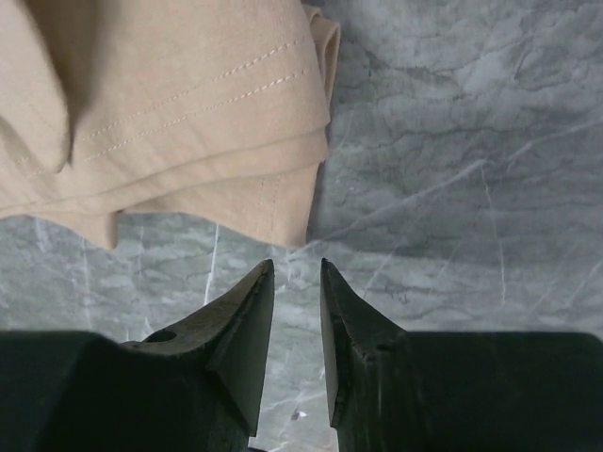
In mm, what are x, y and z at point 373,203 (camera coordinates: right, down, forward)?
(25, -8, 146)

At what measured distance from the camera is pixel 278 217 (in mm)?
160

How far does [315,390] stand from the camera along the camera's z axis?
232mm

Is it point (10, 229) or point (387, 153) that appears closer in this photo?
point (387, 153)

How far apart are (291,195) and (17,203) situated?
0.145 metres

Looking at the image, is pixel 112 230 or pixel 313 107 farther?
pixel 112 230

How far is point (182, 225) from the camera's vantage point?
0.589 feet

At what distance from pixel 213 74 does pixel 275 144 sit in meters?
0.026

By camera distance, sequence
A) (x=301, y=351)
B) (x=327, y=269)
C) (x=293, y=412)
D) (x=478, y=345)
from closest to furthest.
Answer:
(x=478, y=345)
(x=327, y=269)
(x=301, y=351)
(x=293, y=412)

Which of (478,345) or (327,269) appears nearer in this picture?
(478,345)

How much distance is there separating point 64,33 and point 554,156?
0.522 ft

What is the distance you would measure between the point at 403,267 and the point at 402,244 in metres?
0.013

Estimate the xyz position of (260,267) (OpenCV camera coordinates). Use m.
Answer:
(-0.018, 0.016, 0.136)

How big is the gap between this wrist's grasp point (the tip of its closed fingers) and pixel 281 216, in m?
0.025

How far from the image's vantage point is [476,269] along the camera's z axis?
15.1 centimetres

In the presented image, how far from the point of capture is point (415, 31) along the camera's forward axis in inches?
4.29

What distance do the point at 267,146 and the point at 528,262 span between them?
110 millimetres

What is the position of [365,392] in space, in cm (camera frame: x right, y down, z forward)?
(0.8, 2.3, 5.1)

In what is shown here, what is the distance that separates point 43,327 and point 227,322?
0.898ft

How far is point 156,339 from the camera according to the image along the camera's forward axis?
75 mm

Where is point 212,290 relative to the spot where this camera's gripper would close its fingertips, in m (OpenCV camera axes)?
(-0.047, 0.018, 0.052)

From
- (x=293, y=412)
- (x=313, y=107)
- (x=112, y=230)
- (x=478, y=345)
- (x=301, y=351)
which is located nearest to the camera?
(x=478, y=345)

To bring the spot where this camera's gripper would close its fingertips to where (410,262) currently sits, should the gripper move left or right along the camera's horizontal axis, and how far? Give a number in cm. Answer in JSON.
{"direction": "right", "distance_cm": 4.8}

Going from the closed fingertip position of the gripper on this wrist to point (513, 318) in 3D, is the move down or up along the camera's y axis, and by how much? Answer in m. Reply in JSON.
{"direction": "down", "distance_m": 0.023}

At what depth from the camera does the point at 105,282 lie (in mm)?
224

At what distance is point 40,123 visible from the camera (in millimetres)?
130

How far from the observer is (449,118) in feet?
0.395
